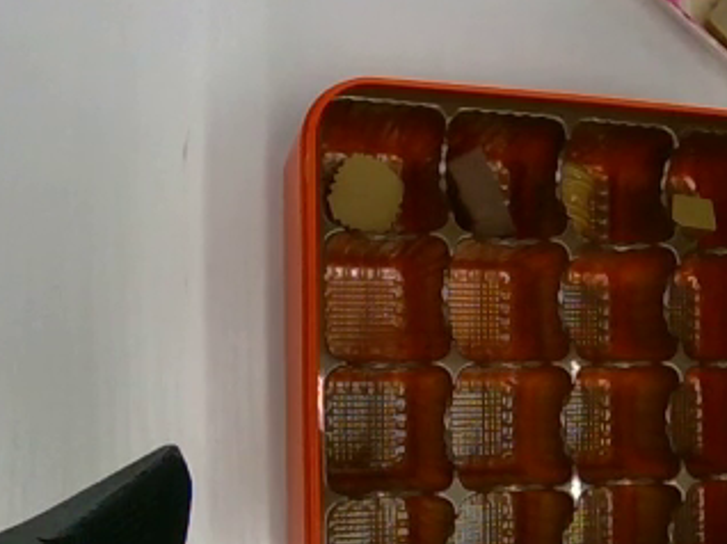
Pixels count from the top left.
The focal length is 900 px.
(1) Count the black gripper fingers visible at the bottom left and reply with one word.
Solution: One
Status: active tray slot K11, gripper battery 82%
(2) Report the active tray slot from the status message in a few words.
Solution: Slot K11
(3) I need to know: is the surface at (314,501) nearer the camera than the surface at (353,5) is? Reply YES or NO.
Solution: YES.
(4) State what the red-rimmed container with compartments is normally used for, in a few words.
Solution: Holding small items separately
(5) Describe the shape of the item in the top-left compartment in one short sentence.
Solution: It is roughly round with a jagged edge.
